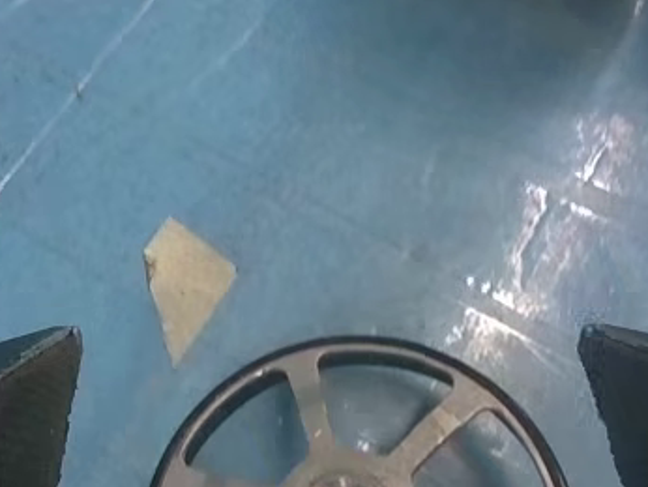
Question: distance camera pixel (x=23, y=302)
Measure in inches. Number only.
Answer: 7.2

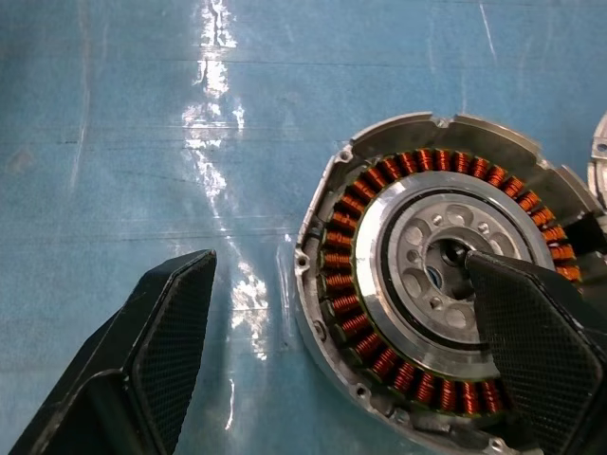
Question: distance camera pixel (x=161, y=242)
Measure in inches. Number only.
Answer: 4.9

